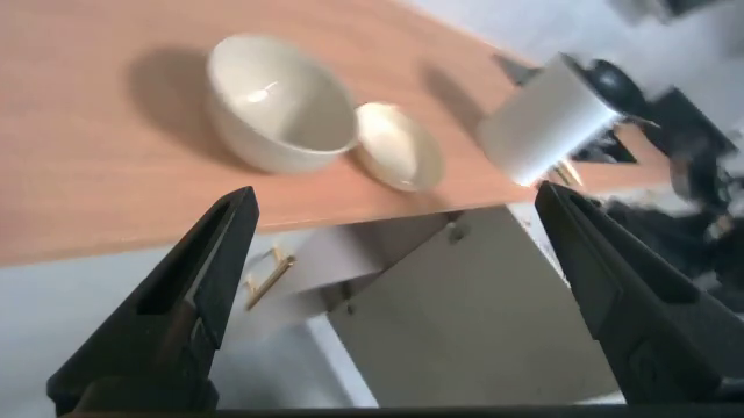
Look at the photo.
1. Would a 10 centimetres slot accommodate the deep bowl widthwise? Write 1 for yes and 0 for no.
0
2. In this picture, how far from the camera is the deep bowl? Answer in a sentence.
The depth is 39.7 centimetres.
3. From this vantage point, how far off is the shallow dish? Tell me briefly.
Around 53.1 centimetres.
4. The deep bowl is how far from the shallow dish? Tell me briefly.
Roughly 19.3 centimetres.
